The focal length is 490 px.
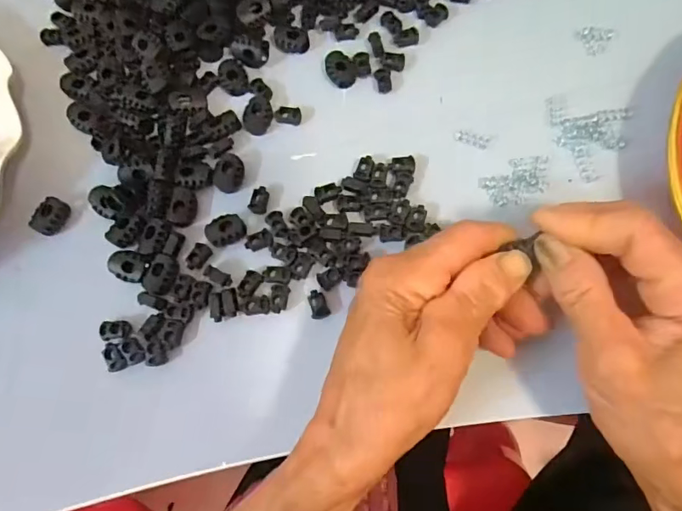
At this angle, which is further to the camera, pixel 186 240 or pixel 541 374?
pixel 186 240

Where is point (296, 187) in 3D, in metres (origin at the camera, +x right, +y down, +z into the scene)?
(-0.025, -0.040, 0.288)

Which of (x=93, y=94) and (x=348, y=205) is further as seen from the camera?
(x=93, y=94)

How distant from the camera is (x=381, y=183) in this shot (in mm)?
278

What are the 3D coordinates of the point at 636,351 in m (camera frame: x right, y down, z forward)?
(0.114, 0.037, 0.179)

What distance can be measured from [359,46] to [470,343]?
0.203m

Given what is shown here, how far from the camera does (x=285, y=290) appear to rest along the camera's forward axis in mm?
269

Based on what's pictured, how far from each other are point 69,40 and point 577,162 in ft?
1.051

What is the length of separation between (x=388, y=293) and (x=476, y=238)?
0.049 m

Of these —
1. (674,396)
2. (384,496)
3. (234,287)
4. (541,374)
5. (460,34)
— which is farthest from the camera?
(384,496)

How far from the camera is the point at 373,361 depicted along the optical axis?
18.7 centimetres

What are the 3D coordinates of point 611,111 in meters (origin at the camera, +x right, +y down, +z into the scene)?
(0.158, -0.084, 0.272)

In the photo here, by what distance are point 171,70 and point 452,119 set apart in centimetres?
17.2

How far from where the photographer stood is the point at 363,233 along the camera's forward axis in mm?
271

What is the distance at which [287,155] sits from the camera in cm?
29.5

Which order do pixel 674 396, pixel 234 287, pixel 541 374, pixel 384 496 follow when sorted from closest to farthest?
pixel 674 396
pixel 541 374
pixel 234 287
pixel 384 496

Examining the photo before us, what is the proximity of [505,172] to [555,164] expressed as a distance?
29mm

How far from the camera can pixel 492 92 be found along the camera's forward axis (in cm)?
28.7

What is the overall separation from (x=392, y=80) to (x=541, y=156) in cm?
10.1

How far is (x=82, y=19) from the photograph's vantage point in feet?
1.073

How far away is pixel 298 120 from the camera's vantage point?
0.971 feet

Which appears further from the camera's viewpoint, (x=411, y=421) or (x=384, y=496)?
(x=384, y=496)

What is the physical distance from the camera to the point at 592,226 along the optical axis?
0.192 meters
